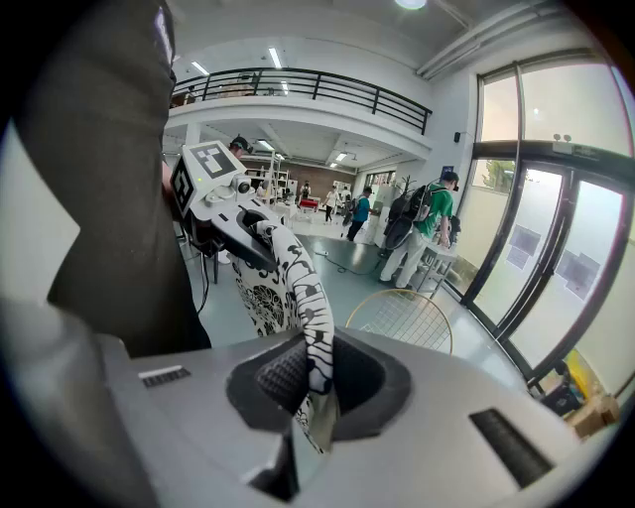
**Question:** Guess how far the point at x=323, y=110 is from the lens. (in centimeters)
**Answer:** 211.5 centimeters, roughly.

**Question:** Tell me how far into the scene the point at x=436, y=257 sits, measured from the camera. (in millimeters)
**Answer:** Approximately 1463 millimeters.

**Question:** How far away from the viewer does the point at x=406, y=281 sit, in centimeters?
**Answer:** Around 182.4 centimeters.

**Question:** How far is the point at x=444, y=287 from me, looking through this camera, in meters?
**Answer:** About 2.168 meters from the camera.

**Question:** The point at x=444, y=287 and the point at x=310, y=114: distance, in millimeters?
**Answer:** About 3931 millimeters apart.

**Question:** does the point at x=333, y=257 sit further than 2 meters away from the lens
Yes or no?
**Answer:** yes

